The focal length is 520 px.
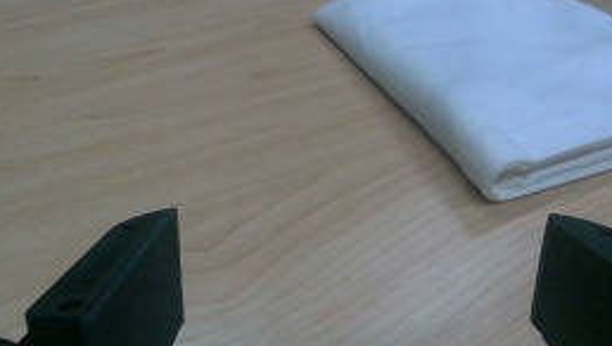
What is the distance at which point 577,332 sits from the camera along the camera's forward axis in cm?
8.5

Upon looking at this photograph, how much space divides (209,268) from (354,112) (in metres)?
0.122

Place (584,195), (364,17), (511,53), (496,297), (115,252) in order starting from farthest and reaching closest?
(364,17) > (511,53) > (584,195) > (496,297) > (115,252)

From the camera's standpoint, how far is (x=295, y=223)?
0.215m

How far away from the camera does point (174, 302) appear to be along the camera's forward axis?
0.310 ft

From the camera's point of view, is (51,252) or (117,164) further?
(117,164)

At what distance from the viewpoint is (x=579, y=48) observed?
0.288 m

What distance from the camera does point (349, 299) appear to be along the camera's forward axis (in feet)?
0.614

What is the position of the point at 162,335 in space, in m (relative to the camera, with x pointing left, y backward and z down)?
(0.025, -0.089, 0.029)

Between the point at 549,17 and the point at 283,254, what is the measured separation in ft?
0.757

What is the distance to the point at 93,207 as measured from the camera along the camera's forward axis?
21.8cm

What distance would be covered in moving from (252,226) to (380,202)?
0.057 metres

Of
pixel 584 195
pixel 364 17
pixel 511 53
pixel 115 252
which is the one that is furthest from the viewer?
pixel 364 17

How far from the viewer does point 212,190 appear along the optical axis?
8.96 inches

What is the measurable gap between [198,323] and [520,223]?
13.9 centimetres

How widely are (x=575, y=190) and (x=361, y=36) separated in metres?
0.142

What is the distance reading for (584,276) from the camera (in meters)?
0.083

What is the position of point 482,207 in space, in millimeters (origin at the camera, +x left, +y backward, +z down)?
(-78, -226, 15)

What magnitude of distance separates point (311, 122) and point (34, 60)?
17.1 centimetres

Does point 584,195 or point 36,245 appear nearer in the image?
point 36,245

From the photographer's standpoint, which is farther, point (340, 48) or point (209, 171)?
point (340, 48)

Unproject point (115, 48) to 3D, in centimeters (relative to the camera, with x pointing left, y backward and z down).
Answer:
(11.6, -31.7, -7.5)

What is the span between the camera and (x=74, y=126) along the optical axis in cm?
25.9
